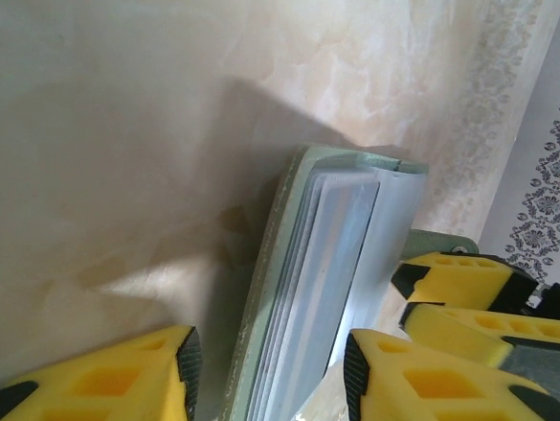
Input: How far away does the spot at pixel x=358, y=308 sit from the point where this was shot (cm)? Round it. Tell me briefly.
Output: The camera is separated from the spot at pixel x=358, y=308 by 18 centimetres.
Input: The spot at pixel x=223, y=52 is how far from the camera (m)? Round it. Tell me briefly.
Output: From the lens, the spot at pixel x=223, y=52 is about 0.08 metres away.
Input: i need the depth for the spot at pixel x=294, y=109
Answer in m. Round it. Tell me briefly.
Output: Along the camera's viewing axis, the spot at pixel x=294, y=109 is 0.11 metres out.
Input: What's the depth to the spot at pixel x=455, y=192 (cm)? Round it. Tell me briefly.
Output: Relative to the camera, the spot at pixel x=455, y=192 sits at a depth of 33 centimetres.
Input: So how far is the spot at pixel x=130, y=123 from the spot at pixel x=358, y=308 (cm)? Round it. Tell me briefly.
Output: Between the spot at pixel x=130, y=123 and the spot at pixel x=358, y=308, the distance is 14 centimetres.
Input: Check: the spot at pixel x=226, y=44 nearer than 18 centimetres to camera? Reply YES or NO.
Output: YES
